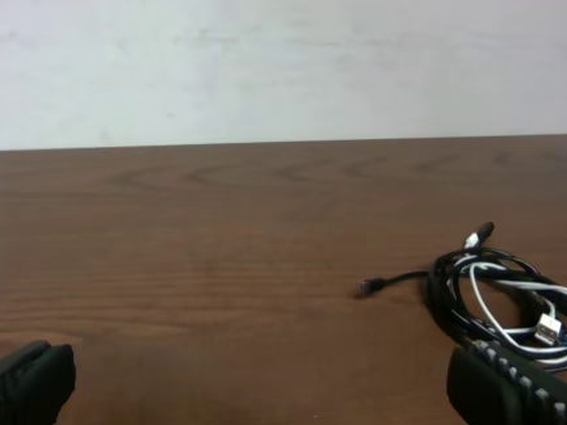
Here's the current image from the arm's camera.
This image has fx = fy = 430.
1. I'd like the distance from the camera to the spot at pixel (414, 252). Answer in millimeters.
approx. 421 mm
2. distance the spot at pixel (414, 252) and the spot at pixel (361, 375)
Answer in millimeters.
approx. 165 mm
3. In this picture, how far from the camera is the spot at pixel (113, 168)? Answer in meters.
approx. 0.526 m
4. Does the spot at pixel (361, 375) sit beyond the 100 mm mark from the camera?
yep
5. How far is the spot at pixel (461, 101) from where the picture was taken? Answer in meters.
approx. 0.671 m
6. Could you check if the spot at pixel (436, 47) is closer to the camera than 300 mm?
nope
